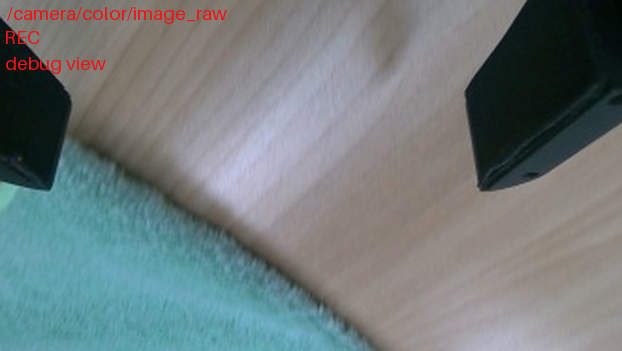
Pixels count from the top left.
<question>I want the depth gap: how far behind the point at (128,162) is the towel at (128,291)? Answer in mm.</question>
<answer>It's 21 mm farther away.</answer>
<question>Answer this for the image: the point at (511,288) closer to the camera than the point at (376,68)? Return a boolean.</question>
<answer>false</answer>
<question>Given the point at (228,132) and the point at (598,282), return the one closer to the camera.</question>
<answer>The point at (228,132), it seems.</answer>
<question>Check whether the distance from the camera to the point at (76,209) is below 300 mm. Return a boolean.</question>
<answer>true</answer>
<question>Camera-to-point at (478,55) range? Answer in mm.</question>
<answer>It's about 130 mm away.</answer>
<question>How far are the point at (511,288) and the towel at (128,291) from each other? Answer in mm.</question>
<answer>Approximately 159 mm.</answer>
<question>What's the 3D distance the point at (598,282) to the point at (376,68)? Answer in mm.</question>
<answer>My estimate is 136 mm.</answer>
